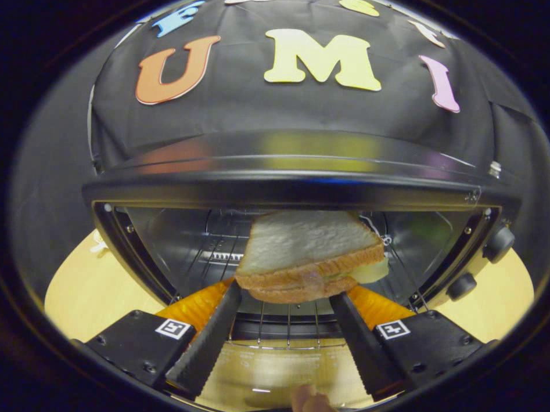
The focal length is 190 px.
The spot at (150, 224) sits 0.124 m from the camera.
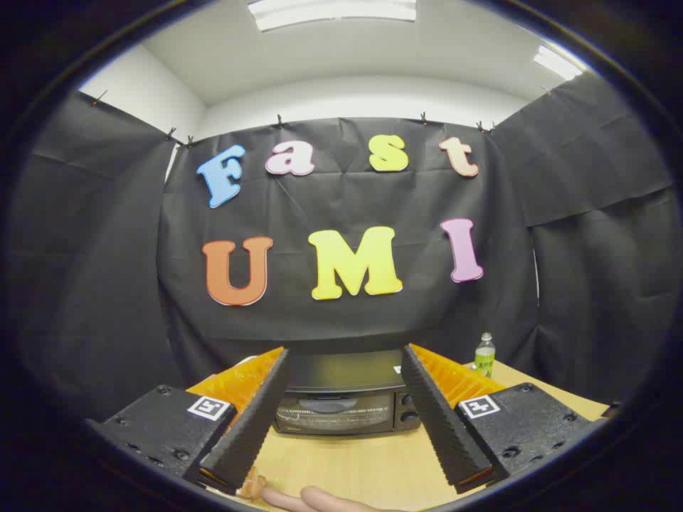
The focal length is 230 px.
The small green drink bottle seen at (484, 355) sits 0.476 m from the camera.
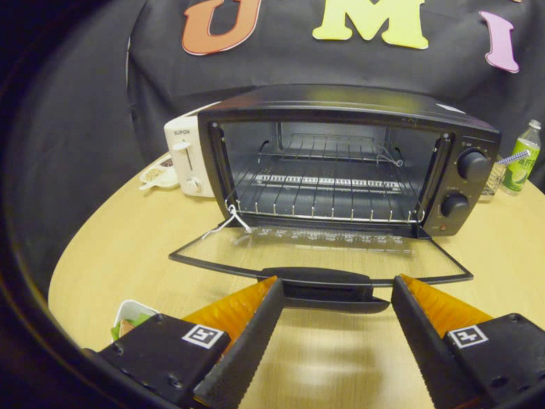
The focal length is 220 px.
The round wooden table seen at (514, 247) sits 0.182 m from the camera.
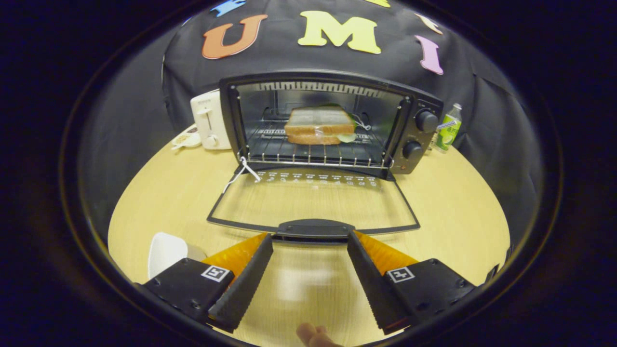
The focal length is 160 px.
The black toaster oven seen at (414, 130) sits 0.191 m from the camera.
